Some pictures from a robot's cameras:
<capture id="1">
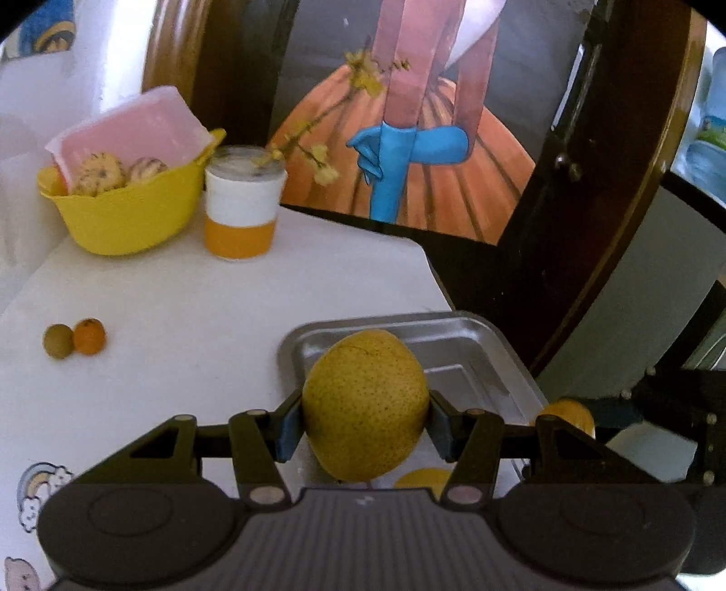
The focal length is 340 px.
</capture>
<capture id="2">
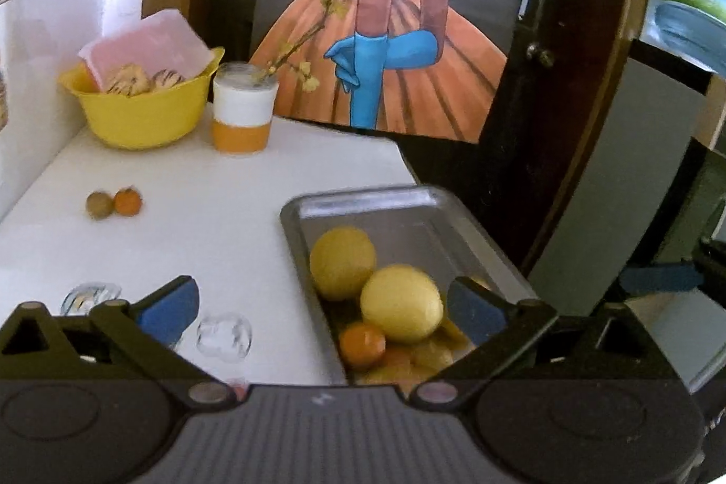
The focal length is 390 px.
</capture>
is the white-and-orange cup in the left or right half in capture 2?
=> left
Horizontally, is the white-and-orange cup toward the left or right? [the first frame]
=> left
